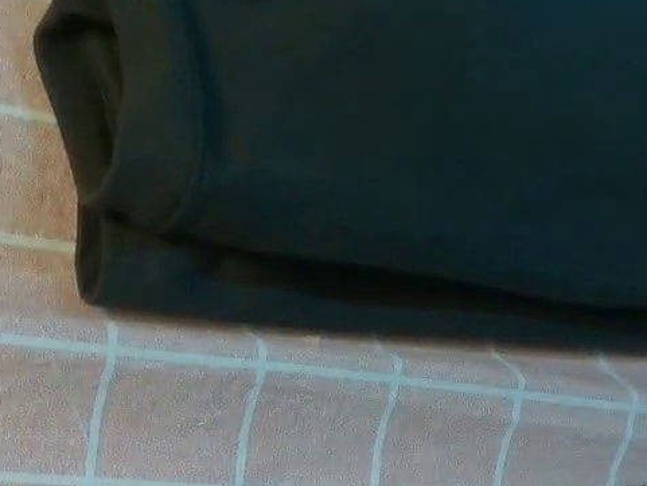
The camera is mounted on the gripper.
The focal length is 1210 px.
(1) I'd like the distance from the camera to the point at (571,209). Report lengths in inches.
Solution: Somewhere near 16.3 in.
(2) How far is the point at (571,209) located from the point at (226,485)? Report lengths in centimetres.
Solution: ~14.7 cm
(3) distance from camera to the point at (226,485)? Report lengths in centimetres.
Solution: 36.3 cm from the camera.
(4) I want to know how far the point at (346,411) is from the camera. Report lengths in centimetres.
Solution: Estimated at 38.5 cm.
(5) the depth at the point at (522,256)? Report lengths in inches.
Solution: Close to 15.6 in.
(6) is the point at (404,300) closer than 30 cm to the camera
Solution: No.
